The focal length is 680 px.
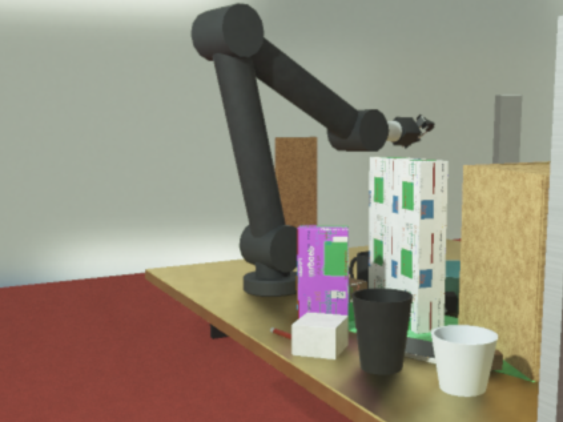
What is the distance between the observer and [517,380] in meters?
0.960

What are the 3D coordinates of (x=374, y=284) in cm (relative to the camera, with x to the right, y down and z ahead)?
(18.5, 14.5, 134.7)

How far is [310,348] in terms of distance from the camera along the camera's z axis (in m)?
1.073

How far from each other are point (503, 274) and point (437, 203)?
18.5cm

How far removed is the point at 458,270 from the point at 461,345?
2.242 feet

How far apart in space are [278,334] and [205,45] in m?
0.599

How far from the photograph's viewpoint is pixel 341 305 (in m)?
1.205

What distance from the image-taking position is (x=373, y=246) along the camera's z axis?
1.345 m

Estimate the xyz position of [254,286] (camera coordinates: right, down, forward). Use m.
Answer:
(-0.057, 0.164, 1.478)

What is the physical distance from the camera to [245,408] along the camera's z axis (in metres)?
2.807

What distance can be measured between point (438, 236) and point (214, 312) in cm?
47.0

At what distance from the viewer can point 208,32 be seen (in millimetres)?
1366

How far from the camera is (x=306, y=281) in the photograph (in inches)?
47.56

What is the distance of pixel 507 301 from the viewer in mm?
1026

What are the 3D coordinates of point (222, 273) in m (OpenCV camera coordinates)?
(-0.147, 0.158, 1.722)

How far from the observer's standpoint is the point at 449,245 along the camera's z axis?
6.829 ft
